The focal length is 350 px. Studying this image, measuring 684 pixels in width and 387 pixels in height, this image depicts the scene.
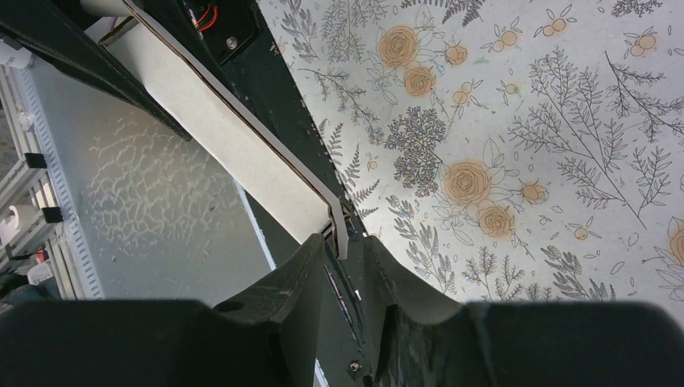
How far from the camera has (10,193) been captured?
2.118ft

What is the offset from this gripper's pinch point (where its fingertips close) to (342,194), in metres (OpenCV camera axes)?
(-0.002, -0.021, 0.220)

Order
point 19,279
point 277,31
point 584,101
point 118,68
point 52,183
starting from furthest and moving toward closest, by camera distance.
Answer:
1. point 19,279
2. point 52,183
3. point 277,31
4. point 584,101
5. point 118,68

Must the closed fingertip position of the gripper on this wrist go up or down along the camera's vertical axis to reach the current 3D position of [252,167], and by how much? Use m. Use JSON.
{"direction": "up", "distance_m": 0.032}

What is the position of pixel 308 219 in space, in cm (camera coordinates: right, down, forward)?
(-1.6, 1.0, 15.6)

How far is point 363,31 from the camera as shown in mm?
353

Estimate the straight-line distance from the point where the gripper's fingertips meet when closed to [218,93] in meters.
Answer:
0.084

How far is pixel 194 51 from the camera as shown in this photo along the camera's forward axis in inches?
6.22

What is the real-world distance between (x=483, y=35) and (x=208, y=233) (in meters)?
0.385

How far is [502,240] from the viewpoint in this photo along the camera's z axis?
0.304 m

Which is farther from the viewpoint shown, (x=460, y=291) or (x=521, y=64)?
(x=460, y=291)

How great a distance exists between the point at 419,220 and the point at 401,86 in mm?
131

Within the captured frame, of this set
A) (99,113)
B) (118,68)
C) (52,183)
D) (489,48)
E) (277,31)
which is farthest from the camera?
(52,183)

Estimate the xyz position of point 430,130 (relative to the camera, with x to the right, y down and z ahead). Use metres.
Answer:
(0.080, -0.063, 0.328)

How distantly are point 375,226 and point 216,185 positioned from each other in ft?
0.717

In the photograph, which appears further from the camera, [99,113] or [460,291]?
[99,113]

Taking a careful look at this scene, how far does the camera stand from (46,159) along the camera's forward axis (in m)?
0.623

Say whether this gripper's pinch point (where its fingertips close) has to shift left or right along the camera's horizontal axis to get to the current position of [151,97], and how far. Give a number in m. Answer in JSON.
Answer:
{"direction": "left", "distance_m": 0.086}

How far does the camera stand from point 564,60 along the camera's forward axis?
279 mm

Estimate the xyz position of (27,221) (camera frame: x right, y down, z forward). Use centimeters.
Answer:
(-58.4, 4.4, 63.4)

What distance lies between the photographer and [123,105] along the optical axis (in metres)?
0.520

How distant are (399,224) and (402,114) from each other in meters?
0.107

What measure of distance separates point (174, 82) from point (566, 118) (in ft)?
0.935

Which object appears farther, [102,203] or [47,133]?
[47,133]

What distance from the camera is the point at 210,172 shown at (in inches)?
17.61

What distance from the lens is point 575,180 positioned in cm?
27.9

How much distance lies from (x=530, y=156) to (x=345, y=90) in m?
0.188
